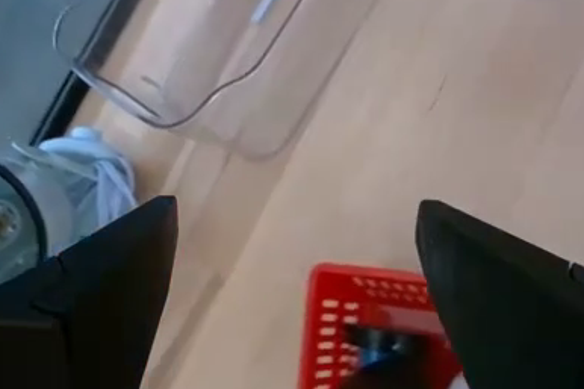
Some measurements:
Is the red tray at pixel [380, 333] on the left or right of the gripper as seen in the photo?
right
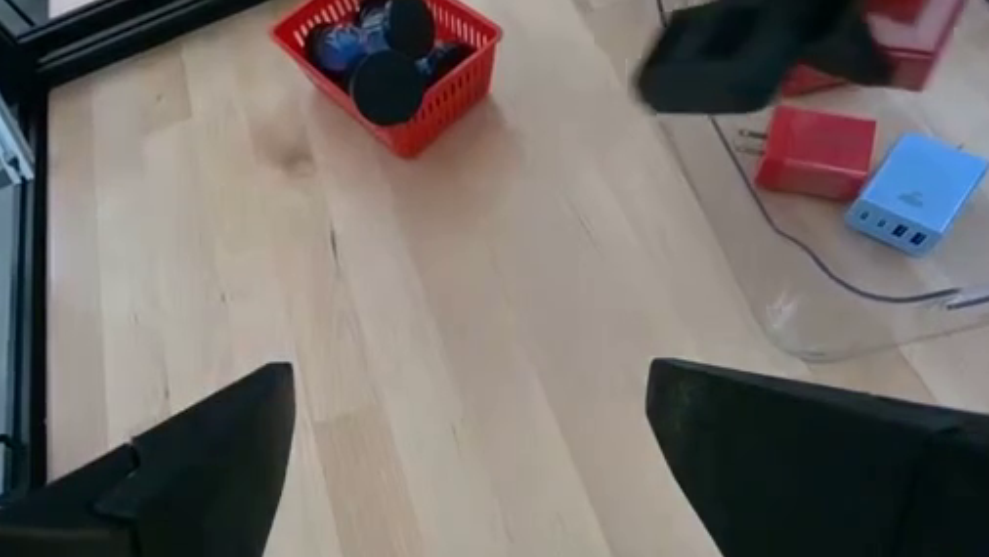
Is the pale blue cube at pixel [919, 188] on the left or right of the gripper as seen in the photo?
right
